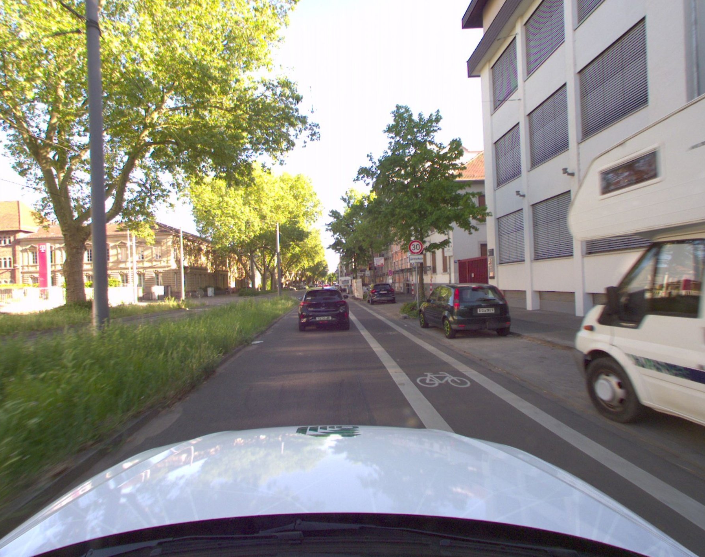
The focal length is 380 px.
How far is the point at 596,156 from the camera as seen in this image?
4.15 metres

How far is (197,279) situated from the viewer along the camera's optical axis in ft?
225

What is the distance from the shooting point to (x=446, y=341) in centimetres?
1008

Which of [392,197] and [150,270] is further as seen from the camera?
[150,270]

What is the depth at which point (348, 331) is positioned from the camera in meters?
12.1

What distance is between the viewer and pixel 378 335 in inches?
440

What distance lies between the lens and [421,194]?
16.5 metres

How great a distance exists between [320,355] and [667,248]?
19.5 ft

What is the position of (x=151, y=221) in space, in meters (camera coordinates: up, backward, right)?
(4.14, -27.03, -14.99)

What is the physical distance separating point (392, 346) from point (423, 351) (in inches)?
38.7

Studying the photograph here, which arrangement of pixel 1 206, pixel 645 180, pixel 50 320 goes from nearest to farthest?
pixel 645 180 < pixel 50 320 < pixel 1 206

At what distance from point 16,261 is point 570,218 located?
74764 mm

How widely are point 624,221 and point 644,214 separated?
0.24 meters

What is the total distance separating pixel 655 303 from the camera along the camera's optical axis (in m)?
4.04

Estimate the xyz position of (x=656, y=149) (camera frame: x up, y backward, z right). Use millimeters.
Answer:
(1070, -3453, 2541)

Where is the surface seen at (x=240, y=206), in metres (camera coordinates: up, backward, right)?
(11.10, -58.36, -17.81)

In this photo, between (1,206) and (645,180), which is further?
(1,206)

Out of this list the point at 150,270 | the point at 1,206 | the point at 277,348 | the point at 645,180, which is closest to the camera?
the point at 645,180

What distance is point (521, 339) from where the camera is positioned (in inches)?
382

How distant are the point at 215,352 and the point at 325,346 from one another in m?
3.21

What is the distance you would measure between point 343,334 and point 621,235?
26.7 feet

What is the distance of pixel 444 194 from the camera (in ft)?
50.6
